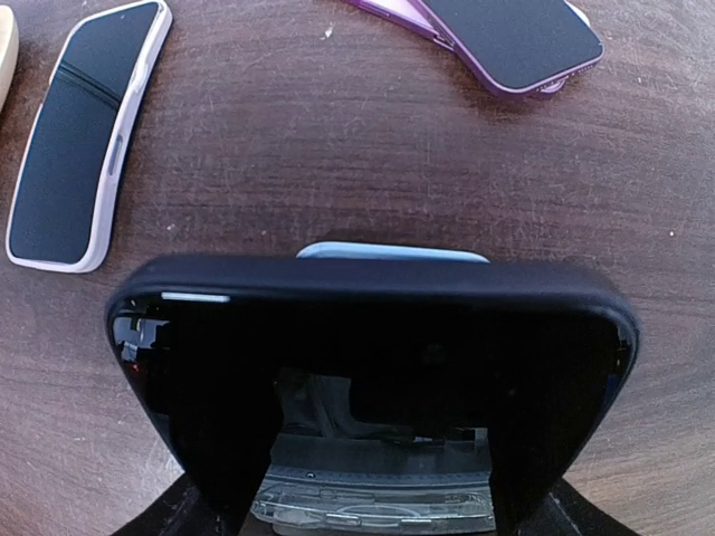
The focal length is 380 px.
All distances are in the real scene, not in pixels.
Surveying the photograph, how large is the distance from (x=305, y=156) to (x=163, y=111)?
0.257 feet

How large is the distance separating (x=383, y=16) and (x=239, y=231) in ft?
0.389

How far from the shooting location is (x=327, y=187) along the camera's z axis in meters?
0.142

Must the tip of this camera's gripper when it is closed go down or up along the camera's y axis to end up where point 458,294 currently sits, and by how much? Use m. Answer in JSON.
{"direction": "up", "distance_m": 0.051}

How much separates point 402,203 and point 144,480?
0.532 ft

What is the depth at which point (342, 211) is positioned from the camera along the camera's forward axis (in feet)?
0.462

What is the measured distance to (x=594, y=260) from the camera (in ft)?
0.436

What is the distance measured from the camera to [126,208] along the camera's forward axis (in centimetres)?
14.7

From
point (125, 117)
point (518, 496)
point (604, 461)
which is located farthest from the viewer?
point (125, 117)

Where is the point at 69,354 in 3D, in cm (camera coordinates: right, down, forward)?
(-13.9, 4.2, 13.9)

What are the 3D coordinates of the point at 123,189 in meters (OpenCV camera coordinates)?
(-0.110, -0.035, 0.148)

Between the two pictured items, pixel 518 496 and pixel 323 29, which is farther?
pixel 323 29

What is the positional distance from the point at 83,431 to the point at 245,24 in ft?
0.702

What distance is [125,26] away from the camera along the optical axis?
0.149 m

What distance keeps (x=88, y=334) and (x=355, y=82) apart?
16.4cm

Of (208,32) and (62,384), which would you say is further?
(208,32)

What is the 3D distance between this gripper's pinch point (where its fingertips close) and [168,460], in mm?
96

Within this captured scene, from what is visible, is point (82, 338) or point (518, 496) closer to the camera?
point (518, 496)

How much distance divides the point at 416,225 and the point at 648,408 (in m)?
0.129

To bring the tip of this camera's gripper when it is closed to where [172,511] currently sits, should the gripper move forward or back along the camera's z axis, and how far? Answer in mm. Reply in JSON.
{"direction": "back", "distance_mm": 35}

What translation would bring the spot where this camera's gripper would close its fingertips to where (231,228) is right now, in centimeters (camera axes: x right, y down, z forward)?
(-5.3, -6.9, 5.0)

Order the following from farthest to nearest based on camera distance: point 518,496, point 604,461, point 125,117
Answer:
1. point 125,117
2. point 604,461
3. point 518,496

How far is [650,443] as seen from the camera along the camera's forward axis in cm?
12.0

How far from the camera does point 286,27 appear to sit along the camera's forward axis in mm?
155

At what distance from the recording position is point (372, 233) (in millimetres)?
139

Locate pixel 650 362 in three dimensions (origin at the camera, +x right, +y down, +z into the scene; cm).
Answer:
(12.2, 4.1, 12.5)

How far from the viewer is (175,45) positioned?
0.521 feet
